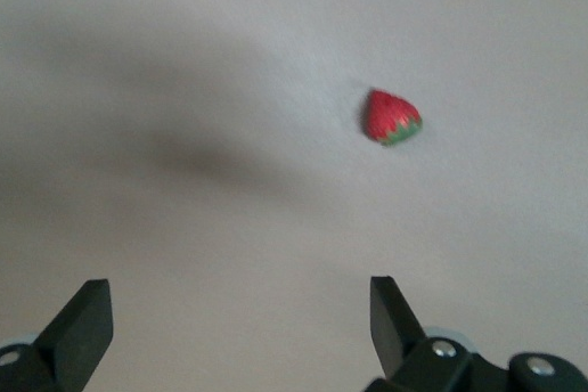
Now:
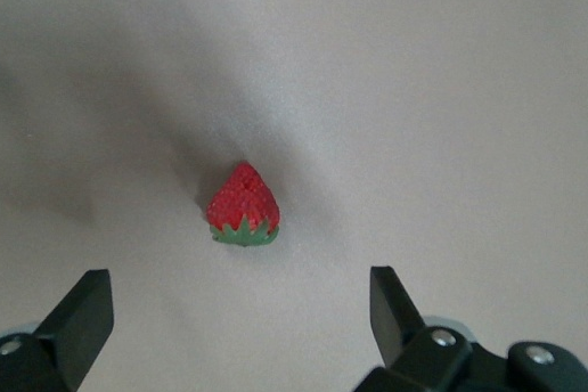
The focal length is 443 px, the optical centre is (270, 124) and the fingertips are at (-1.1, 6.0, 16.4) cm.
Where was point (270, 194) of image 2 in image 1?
[403, 101]
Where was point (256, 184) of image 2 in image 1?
[391, 99]
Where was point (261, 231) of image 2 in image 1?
[412, 125]
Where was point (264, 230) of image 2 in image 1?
[413, 123]
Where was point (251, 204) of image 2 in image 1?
[396, 112]
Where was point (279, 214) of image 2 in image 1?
[416, 110]
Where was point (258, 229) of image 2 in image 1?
[409, 125]
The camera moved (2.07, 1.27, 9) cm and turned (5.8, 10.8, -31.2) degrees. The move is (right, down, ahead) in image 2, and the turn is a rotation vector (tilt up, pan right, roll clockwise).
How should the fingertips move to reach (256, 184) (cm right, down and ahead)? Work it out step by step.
Same point in image 1: (391, 99)
Lens distortion: small
Without the rotation = (391, 99) rotated by (-5.8, -10.8, 31.2) degrees = (293, 185)
Shift in x = 293 - 256 = 37 px
Pixels from centre = 293 - 270 = 23 px
Depth = (focal length * move right - pixels from centre * move ahead) / shift = (443 * 2.07 - 23 * 9) / 37 = (917.01 - 207) / 37 = 710.01 / 37 = 19.2 cm
Right of the camera = (x - centre x) * depth / focal length = (256 - 270) * 19.2 / 443 = -0.6 cm
Down from the camera = (y - centre y) * depth / focal length = (184 - 124) * 19.2 / 443 = 2.6 cm
Offset = (right, down, depth) - fingertips = (-0.6, 2.6, 19.2) - (-1.1, 6.0, 16.4) = (0.5, -3.4, 2.8) cm
If I closed now, would that point be between the fingertips? no
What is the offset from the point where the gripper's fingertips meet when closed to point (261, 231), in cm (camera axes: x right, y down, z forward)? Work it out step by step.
Same point in image 1: (412, 125)
Lens distortion: small
Without the rotation = (412, 125) rotated by (-5.8, -10.8, 31.2) degrees = (297, 217)
Shift in x = 297 - 261 = 36 px
Pixels from centre = 297 - 270 = 27 px
Depth = (focal length * move right - pixels from centre * move ahead) / shift = (443 * 2.07 - 27 * 9) / 36 = (917.01 - 243) / 36 = 674.01 / 36 = 18.7 cm
Right of the camera = (x - centre x) * depth / focal length = (261 - 270) * 18.7 / 443 = -0.4 cm
Down from the camera = (y - centre y) * depth / focal length = (231 - 124) * 18.7 / 443 = 4.5 cm
Offset = (right, down, depth) - fingertips = (-0.4, 4.5, 18.7) - (-1.1, 6.0, 16.4) = (0.7, -1.5, 2.3) cm
If I closed now, would that point be between the fingertips? no
